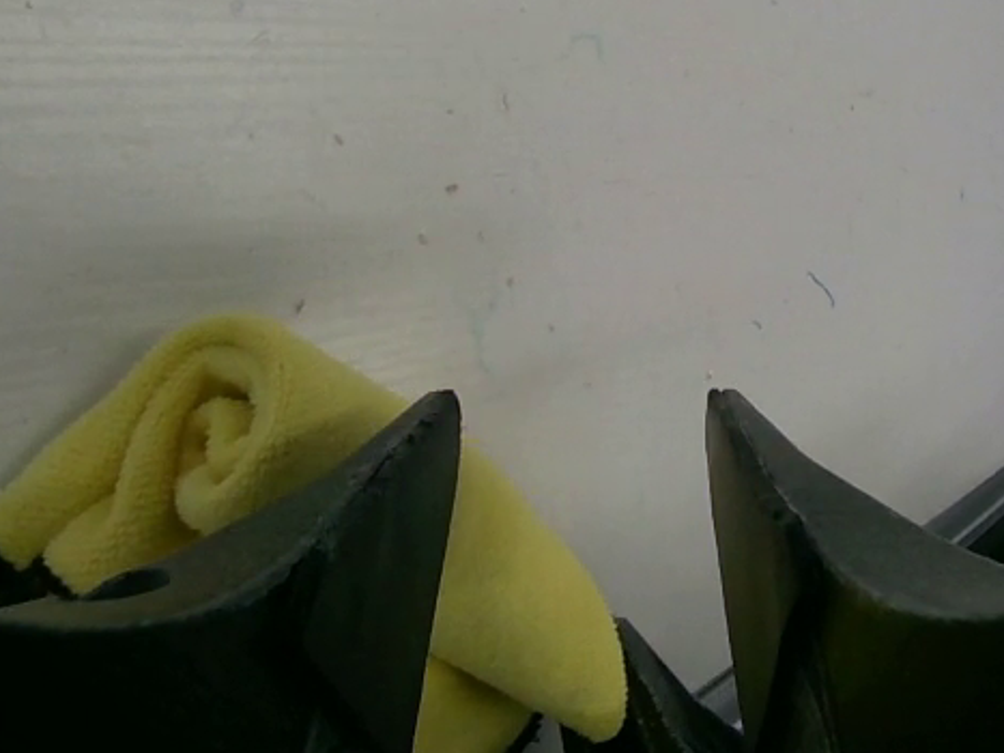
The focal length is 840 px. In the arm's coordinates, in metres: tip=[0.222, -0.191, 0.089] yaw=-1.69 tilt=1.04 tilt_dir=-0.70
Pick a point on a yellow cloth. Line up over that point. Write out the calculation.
Yellow cloth: pixel (233, 414)
Spot straight below the gripper: (370, 349)
Offset right in the image ≈ -0.041 m
Offset up in the image ≈ -0.006 m
Image right, in the arm's axes = (cos(yaw), sin(yaw)) = (cos(-1.69), sin(-1.69)) = (-0.119, -0.993)
Image up, in the arm's axes = (-sin(yaw), cos(yaw)) = (0.993, -0.119)
Move = offset right * image right + offset up * image up = -0.041 * (-0.119, -0.993) + (-0.006) * (0.993, -0.119) = (-0.001, 0.041) m
Goal = tip + move = (0.222, -0.191) + (-0.001, 0.041) = (0.221, -0.150) m
Distance to move = sqrt((-0.001)^2 + 0.041^2) = 0.041 m
Lined up already (within 0.02 m)? 0.041 >= 0.02, so no
